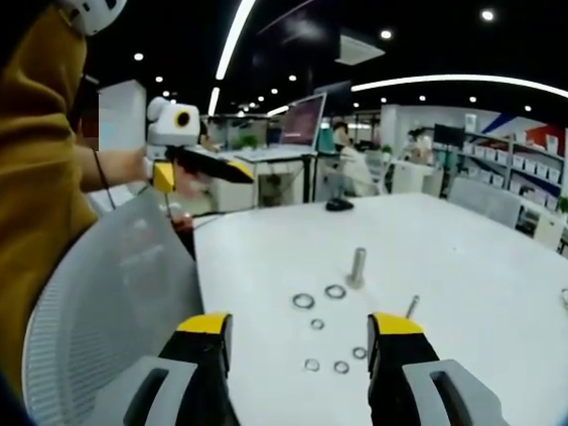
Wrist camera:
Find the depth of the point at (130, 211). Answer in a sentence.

In this image, the depth of the point at (130, 211) is roughly 24.6 centimeters.

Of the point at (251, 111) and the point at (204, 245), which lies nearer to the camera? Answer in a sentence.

Looking at the point at (251, 111) and the point at (204, 245), the camera sits closer to the point at (204, 245).

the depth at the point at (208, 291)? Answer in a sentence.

From the lens, the point at (208, 291) is about 31.4 centimeters away.

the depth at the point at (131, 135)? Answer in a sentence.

By my estimate, the point at (131, 135) is 267.4 centimeters from the camera.

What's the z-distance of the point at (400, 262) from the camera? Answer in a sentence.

Measured from the camera, the point at (400, 262) is 39.6 centimeters away.

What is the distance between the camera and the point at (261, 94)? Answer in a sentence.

The point at (261, 94) sits 419.6 centimeters from the camera.

